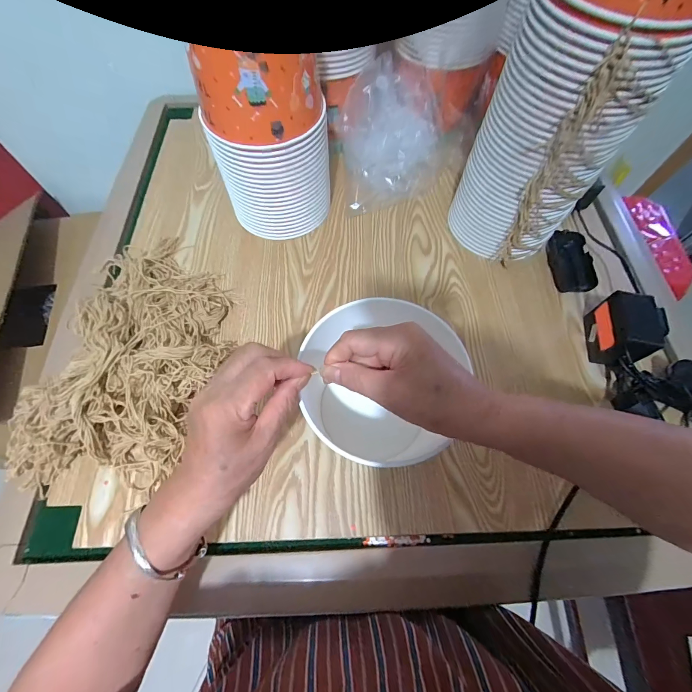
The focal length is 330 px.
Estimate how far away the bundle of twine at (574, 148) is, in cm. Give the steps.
Endpoints: (634, 68), (501, 261)
Physical size ≈ 29.5 cm
Size in pixels = √((634 - 501)² + (261 - 68)²) = 234 px
Distance from the camera = focal length · physical size / size in pixels = 330 · 29.5 / 234 = 41.6 cm
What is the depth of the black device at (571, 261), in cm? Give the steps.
Endpoints: (570, 230), (570, 293)
Physical size ≈ 9.8 cm
Size in pixels = 293 - 230 = 63 px
Distance from the camera = focal length · physical size / size in pixels = 330 · 9.8 / 63 = 51.3 cm
